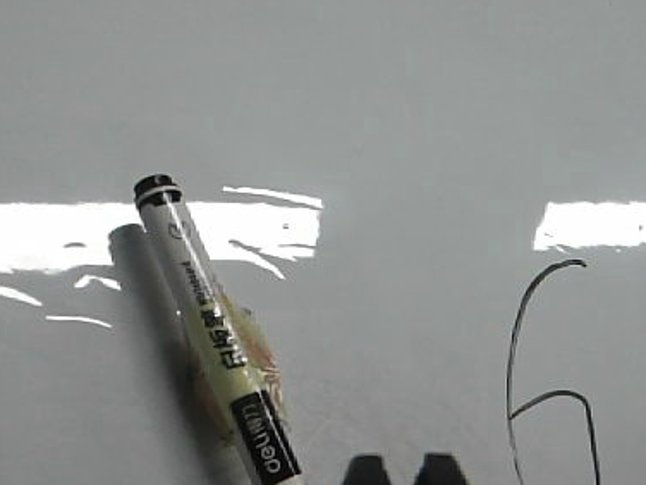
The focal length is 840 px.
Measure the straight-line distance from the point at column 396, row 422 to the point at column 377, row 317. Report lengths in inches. roughly 1.6 inches
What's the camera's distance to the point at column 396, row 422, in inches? Estimated at 12.0 inches.
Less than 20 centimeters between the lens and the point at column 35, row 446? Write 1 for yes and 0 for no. 0
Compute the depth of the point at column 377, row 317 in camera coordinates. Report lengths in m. Somewhere near 0.321 meters.
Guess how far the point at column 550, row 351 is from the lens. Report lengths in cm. Around 35.1 centimeters.
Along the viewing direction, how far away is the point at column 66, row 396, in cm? Approximately 26.1 centimeters.
